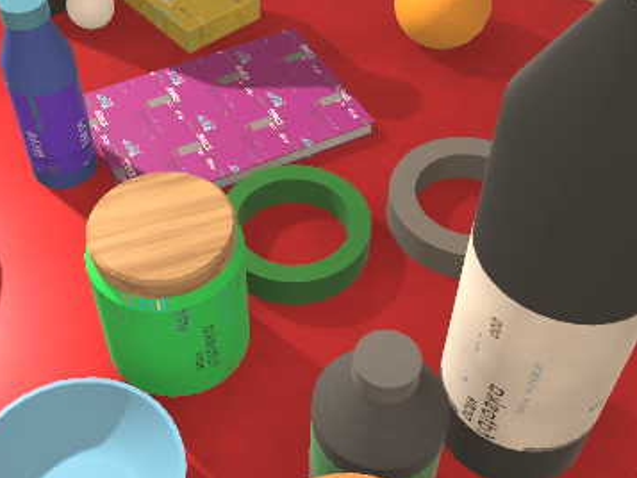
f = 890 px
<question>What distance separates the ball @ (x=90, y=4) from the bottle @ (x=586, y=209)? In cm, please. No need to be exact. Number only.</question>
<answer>52</answer>
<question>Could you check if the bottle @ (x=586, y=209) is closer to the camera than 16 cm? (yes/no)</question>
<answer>no</answer>
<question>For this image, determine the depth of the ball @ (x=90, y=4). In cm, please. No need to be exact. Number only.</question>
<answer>73</answer>
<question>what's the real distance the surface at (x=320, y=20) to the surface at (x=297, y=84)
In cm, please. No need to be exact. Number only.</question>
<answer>10</answer>
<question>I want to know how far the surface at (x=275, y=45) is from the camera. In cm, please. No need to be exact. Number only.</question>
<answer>73</answer>
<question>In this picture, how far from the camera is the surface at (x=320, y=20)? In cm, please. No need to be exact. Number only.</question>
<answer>77</answer>
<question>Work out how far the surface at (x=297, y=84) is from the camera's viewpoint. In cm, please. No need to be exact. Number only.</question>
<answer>70</answer>
